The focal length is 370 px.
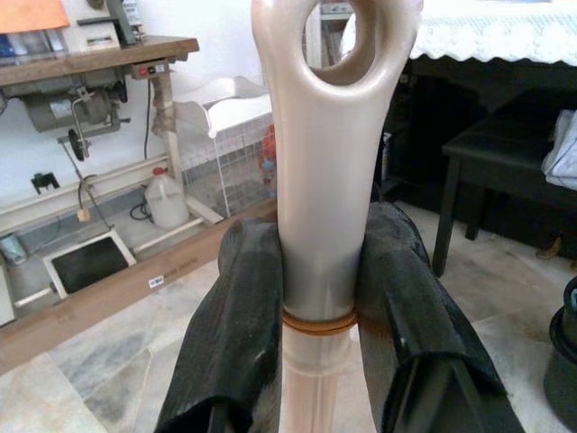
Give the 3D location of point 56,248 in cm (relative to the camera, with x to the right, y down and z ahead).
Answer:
(-91.4, 13.6, 139.3)

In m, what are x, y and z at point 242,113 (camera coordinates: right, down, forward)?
(-0.173, -0.349, 1.259)

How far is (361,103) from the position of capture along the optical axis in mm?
63

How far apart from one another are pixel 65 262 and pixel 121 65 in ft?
2.185

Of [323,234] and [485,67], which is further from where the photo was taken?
[485,67]

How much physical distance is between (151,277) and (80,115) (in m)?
0.588

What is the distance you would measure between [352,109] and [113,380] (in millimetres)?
1075

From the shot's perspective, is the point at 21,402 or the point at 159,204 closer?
the point at 21,402

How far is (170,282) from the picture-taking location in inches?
47.40

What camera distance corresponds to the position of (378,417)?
7.1 cm

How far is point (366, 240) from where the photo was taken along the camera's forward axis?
3.42 inches

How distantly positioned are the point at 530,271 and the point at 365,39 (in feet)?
4.244

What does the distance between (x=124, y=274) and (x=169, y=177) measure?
1.458 feet

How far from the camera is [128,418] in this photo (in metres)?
0.841

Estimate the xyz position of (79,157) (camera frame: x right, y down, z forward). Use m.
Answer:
(-0.595, -0.157, 1.009)

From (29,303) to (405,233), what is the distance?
1.376 m

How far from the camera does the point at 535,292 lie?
1044 millimetres

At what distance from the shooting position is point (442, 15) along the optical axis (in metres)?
0.854

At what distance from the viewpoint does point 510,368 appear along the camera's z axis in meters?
0.864

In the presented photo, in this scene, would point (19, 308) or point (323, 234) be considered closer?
point (323, 234)

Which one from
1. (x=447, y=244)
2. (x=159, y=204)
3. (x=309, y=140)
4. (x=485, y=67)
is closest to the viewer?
(x=309, y=140)

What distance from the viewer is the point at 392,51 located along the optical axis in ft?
0.209

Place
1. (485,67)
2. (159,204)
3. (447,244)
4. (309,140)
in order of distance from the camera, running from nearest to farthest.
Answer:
(309,140), (485,67), (447,244), (159,204)
